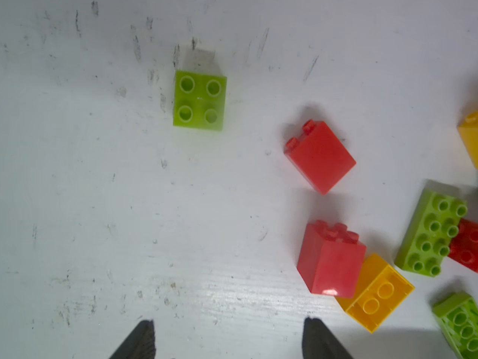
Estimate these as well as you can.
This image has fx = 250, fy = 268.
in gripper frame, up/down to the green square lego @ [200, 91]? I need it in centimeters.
up: 6.8 centimeters
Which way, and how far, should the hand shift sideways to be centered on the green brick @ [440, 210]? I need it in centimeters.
right: 16.0 centimeters
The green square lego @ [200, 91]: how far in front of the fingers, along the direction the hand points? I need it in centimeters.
10.5 centimeters
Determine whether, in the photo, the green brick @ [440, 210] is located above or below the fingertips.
above
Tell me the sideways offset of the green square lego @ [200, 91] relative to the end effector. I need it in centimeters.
left: 1.8 centimeters
